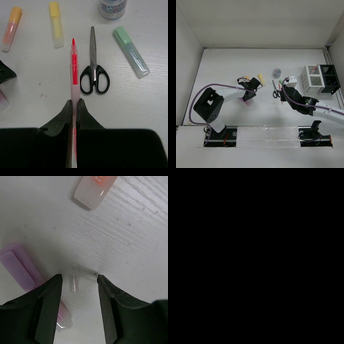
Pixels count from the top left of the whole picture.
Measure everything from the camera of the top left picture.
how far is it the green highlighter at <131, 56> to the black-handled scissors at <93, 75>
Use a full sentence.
Taking depth into account, the green highlighter at <131, 56> and the black-handled scissors at <93, 75> are 8.5 centimeters apart.
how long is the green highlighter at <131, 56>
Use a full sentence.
Judging from the image, the green highlighter at <131, 56> is about 11.6 centimeters long.
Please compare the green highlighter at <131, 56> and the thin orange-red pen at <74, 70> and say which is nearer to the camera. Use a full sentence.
Of the green highlighter at <131, 56> and the thin orange-red pen at <74, 70>, the shallower in depth is the thin orange-red pen.
